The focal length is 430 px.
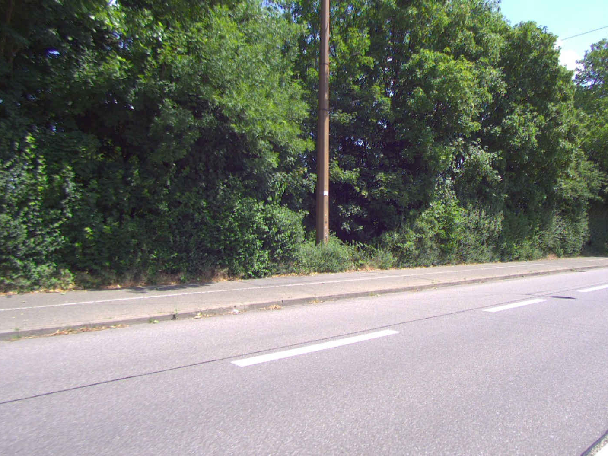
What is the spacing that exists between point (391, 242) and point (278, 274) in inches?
246

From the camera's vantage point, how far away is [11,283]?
31.1 feet

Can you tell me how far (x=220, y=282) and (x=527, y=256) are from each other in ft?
68.2

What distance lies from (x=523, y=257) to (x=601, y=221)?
14720 mm

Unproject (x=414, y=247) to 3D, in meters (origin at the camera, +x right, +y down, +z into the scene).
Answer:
(4.75, 0.81, 18.31)

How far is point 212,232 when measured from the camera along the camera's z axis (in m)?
12.6

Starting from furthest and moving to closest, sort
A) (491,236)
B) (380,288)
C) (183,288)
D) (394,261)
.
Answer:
(491,236), (394,261), (380,288), (183,288)

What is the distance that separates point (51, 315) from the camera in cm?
746

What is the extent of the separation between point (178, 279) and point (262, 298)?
10.8 ft

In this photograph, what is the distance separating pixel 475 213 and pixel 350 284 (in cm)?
1224

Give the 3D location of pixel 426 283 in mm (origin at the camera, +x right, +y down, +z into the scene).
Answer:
(3807, 1669, 13230)

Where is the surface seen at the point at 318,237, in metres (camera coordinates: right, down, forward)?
(0.55, 0.32, 16.00)

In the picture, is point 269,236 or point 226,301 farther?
point 269,236

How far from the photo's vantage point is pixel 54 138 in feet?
34.2

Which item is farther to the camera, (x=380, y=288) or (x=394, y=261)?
(x=394, y=261)

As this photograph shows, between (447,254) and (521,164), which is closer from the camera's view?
(447,254)

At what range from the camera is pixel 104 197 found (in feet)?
35.7

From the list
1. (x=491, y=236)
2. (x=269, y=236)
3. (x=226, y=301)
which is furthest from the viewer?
(x=491, y=236)

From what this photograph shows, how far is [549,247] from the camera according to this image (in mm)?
27440

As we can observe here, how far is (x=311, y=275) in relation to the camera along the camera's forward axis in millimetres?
13843

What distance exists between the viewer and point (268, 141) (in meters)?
12.0

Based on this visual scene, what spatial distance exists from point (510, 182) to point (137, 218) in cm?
2018

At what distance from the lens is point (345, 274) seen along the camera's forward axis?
14537 mm
